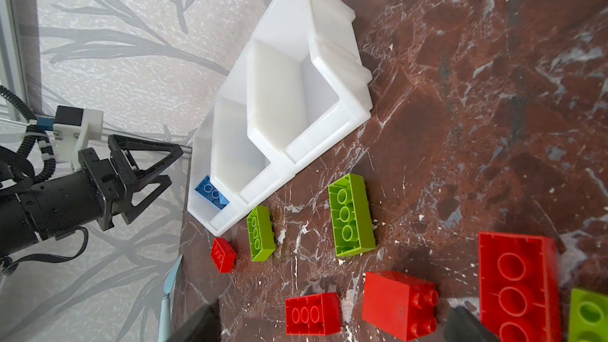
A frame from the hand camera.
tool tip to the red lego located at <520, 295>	11.7 centimetres
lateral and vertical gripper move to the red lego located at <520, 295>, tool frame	right: 10.3 centimetres and down: 3.9 centimetres
